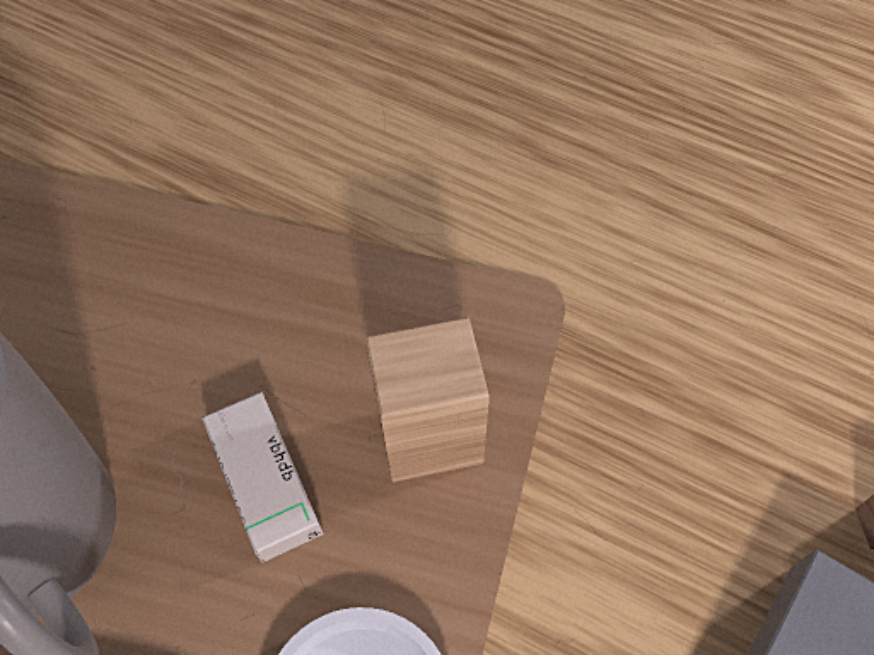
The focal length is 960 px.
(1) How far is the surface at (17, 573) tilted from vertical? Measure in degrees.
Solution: 3 deg
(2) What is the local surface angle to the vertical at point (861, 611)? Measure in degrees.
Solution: 90 deg
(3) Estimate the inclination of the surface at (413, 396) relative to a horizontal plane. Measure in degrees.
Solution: 0 deg
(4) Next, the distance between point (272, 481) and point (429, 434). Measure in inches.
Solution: 2.4 inches
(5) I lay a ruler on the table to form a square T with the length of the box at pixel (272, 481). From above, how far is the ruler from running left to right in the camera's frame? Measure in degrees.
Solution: 24 deg
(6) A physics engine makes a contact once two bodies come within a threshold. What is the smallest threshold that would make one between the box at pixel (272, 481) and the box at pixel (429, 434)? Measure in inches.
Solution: 1.2 inches
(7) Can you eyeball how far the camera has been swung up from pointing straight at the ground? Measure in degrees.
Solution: 27 deg
